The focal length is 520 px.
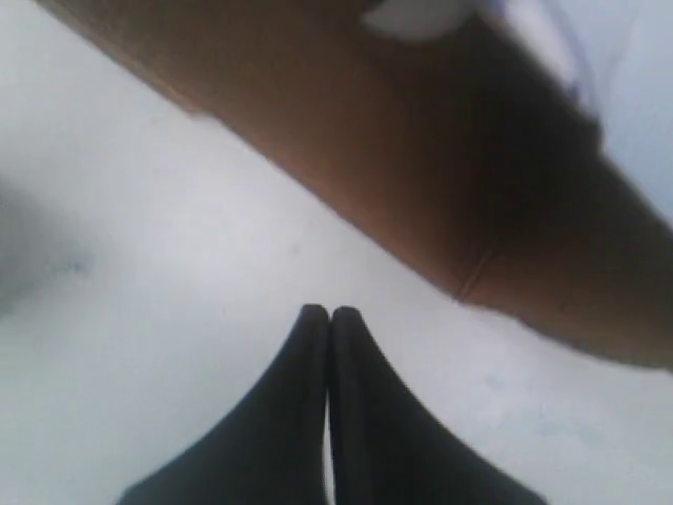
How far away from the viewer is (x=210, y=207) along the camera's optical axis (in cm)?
18.7

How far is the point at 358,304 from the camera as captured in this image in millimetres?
210

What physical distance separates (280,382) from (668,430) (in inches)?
10.95

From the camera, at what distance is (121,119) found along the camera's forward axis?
17.7 cm

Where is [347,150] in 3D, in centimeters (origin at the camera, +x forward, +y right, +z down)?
(20.2, 0.5, -3.2)

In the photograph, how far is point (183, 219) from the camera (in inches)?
7.24

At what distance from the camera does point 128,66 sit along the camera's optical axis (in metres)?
0.176

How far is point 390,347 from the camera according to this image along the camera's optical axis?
0.706 feet

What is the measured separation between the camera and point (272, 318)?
196 millimetres

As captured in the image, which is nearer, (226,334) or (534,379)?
(226,334)

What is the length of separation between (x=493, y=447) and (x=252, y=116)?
0.179m

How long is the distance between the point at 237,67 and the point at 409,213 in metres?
0.087

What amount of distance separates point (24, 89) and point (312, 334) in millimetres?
129

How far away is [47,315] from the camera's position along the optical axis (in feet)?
0.551

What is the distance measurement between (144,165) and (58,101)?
3.2 centimetres

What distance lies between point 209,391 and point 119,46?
4.83 inches

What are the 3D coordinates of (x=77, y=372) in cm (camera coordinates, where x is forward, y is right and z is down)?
(17.1, -8.4, 4.6)

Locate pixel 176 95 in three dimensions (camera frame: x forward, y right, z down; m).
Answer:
(0.181, -0.055, -0.047)

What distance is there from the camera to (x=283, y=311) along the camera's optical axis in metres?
0.198

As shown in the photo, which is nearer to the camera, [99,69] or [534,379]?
[99,69]
